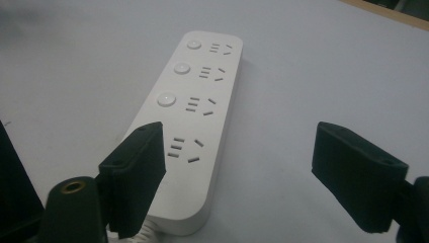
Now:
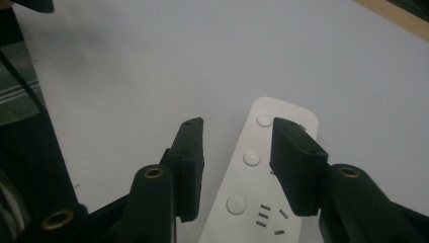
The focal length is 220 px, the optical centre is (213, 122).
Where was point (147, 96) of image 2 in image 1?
[87, 52]
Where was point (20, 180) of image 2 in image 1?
out of view
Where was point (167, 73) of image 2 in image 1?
[108, 35]
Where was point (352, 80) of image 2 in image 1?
[278, 27]
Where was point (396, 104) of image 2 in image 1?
[315, 40]
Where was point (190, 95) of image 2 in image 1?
[130, 48]
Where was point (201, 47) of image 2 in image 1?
[141, 15]
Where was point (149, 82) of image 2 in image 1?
[89, 42]
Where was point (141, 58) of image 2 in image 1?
[82, 26]
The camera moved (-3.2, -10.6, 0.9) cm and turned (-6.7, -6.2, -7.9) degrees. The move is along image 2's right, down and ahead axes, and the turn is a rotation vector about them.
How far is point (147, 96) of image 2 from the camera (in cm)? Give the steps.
In image 1: (87, 52)
Lens distortion: small
Without the rotation = (87, 52) rotated by (6.7, 6.2, 7.9) degrees = (124, 12)
Disparity in y = 12 - 96 = -84 px
Pixels from centre = 12 - 122 = -110 px
Depth = (focal length * move down - pixels from centre * move ahead) / disparity = (220 * (-10.6) - (-110) * 0.9) / (-84) = (-2332 - (-99)) / (-84) = -2233 / (-84) = 26.6 cm
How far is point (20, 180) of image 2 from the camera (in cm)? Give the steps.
In image 1: out of view, so can't triangulate
Depth by eye: about 26.3 cm
